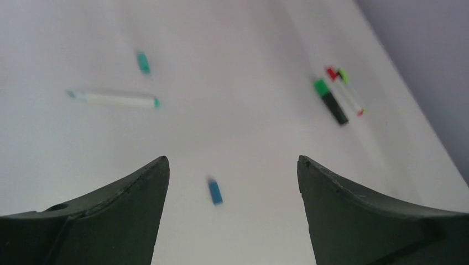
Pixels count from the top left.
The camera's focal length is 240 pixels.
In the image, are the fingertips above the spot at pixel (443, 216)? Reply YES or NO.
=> YES.
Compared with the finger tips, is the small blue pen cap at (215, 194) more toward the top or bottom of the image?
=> Bottom.
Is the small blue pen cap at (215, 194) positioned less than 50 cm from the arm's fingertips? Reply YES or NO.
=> YES.
